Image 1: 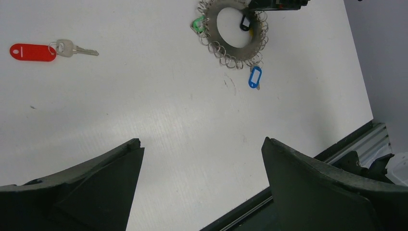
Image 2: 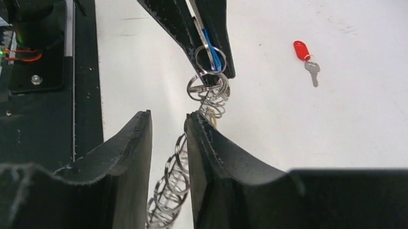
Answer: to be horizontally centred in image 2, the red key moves left.
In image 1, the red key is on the left.
